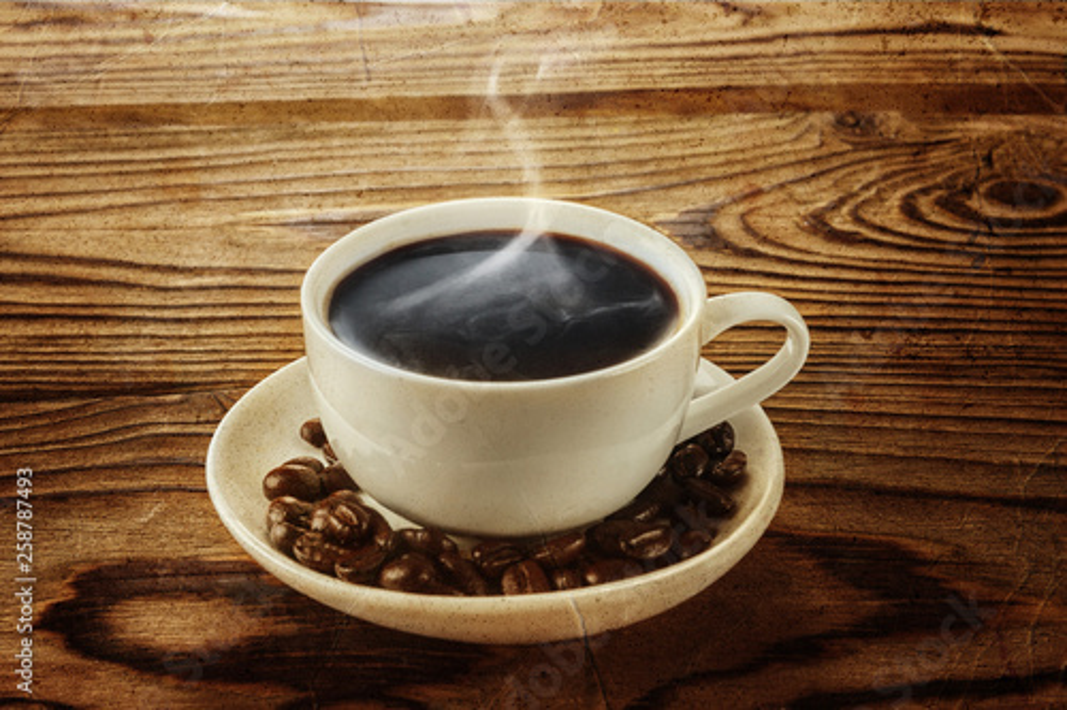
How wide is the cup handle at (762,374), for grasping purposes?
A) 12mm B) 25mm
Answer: B)
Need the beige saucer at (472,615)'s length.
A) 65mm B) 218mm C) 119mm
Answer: C)
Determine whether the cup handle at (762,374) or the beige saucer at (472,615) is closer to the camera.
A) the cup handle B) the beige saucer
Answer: B)
